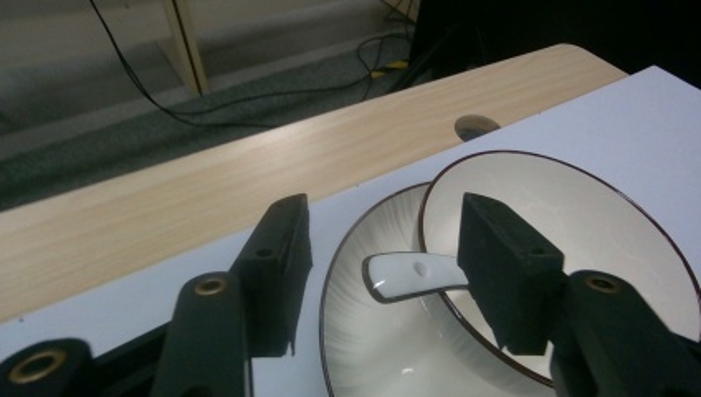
Q1. So is the spot at pixel column 629, row 318 further from the camera than 0.1 m, would you say?
A. No B. Yes
A1. A

Q2. Find the depth of the spot at pixel column 640, row 336.
A. 0.076 m B. 0.038 m C. 0.054 m D. 0.027 m
A2. C

Q3. Looking at this photo, would you say the spot at pixel column 324, row 73 is nearer to the camera than the spot at pixel column 85, row 157?
A. No B. Yes
A3. A

Q4. Depth to the spot at pixel column 19, row 258, please.
A. 0.062 m B. 0.223 m C. 0.118 m
A4. B

Q5. Does the spot at pixel column 116, row 35 lie beyond 2.3 m of the camera?
A. No B. Yes
A5. A

Q6. Is the spot at pixel column 242, row 214 in excess of 0.5 m from the lens?
A. No B. Yes
A6. A

Q7. How far off is the spot at pixel column 640, row 336 from the spot at pixel column 242, row 214?
A. 0.478 m B. 0.240 m C. 0.338 m
A7. B

